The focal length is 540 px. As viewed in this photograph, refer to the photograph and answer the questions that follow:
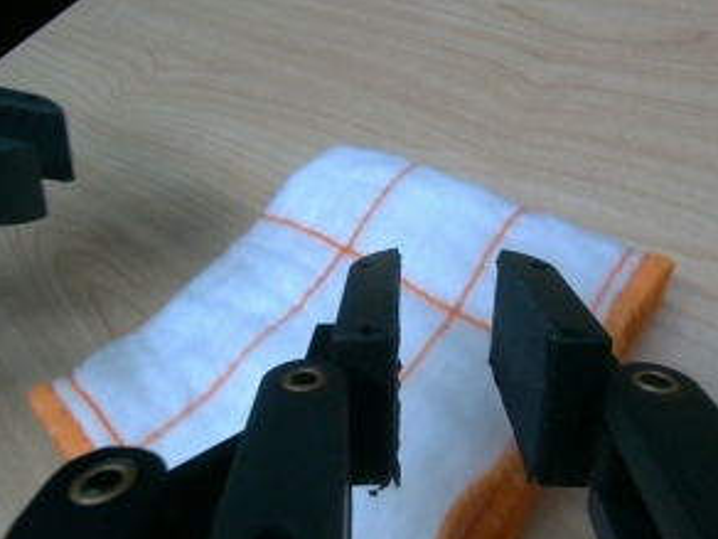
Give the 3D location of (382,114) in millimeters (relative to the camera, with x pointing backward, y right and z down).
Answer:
(-243, 11, -70)

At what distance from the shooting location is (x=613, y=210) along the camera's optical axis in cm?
17.2

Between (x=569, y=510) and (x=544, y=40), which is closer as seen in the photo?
(x=569, y=510)

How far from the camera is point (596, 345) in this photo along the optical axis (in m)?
0.069

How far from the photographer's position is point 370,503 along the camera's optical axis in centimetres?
13.1

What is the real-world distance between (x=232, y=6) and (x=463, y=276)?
0.971 feet

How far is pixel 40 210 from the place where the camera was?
150 millimetres

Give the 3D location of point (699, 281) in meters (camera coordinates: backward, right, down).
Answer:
(-0.148, 0.099, 0.004)

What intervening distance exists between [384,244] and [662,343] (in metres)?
0.090

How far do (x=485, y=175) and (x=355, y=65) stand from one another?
0.113m

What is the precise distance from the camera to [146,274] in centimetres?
23.7

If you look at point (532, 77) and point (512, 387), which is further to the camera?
point (532, 77)

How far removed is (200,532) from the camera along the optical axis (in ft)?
0.209

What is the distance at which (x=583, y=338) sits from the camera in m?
0.069

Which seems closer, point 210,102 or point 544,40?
point 544,40

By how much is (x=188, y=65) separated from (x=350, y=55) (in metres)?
0.118

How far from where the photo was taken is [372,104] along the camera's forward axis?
250 millimetres
